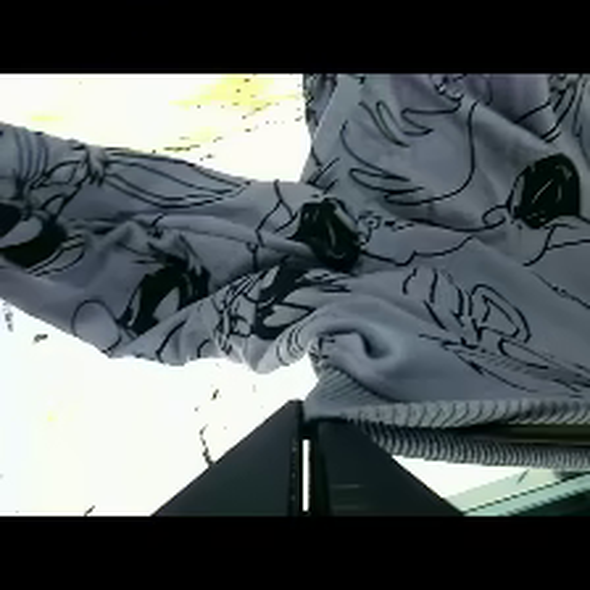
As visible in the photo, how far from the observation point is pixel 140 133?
41.2cm

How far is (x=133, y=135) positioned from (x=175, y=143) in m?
0.028

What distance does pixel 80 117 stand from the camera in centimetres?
41.2

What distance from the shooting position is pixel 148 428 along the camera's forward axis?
0.435m

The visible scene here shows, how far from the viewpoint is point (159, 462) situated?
437 mm

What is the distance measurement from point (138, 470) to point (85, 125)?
23.4 centimetres

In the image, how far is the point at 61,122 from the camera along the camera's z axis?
411 millimetres

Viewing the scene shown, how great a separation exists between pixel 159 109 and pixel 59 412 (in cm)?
21.3

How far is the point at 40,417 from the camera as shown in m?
0.425

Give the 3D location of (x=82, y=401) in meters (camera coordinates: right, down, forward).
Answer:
(-0.132, 0.065, 0.429)

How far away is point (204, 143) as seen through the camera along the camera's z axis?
1.348ft

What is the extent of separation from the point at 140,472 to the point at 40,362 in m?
0.102

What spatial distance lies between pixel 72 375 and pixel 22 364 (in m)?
0.033

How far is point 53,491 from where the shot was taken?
1.402ft

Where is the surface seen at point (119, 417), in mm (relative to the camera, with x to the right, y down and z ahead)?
(-107, 76, 433)

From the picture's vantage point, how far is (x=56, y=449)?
16.80 inches

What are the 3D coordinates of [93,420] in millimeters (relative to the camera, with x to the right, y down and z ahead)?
(-125, 77, 430)

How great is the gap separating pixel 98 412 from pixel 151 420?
3.6 centimetres
